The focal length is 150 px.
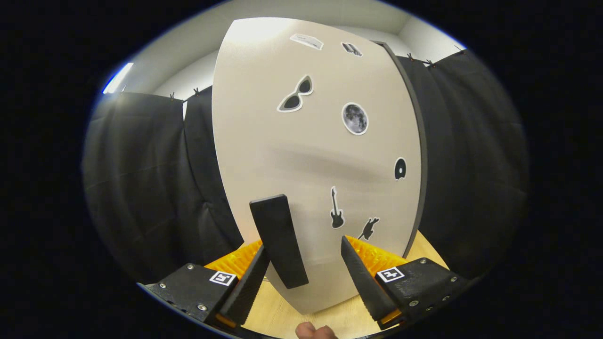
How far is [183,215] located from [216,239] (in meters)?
0.324

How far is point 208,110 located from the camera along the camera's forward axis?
0.856 meters

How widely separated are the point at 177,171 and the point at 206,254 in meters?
0.730

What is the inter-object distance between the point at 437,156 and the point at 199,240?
5.605ft

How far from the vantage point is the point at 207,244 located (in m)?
0.852

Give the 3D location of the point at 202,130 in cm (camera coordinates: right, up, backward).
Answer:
(-73.9, 37.1, -88.1)

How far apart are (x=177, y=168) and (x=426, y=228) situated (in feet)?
5.928

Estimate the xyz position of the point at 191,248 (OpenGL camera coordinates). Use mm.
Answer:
(-829, -605, -749)

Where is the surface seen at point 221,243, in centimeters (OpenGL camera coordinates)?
(-63.9, -58.6, -93.5)

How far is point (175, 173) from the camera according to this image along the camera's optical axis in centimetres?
79.4

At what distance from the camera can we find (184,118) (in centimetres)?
87.3

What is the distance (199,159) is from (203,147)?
0.108 m

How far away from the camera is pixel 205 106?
0.855 m

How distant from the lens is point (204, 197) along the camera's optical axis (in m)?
0.942

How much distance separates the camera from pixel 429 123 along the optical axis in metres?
0.649

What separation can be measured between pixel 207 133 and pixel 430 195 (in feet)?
5.121

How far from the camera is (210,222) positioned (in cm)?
92.7

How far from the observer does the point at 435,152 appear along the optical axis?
2.217 ft
